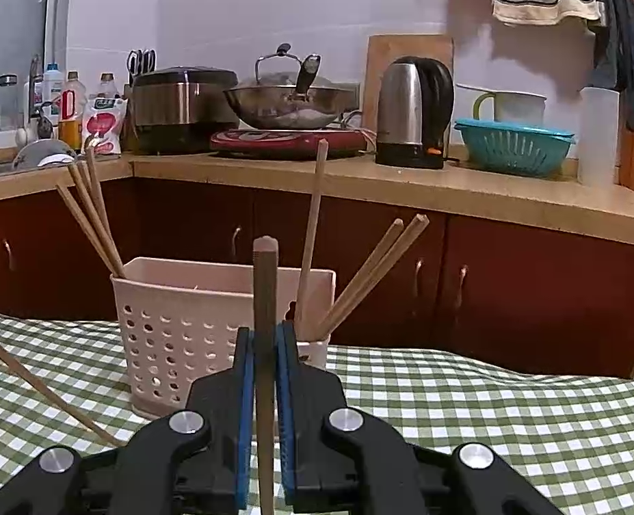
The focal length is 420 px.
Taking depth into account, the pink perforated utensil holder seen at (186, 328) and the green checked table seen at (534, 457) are 337 mm apart.
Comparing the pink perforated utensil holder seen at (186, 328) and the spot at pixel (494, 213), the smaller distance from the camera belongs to the pink perforated utensil holder seen at (186, 328).
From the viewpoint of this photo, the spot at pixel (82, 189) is 291 mm away.
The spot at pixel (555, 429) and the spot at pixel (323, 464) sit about 402 mm from each other.
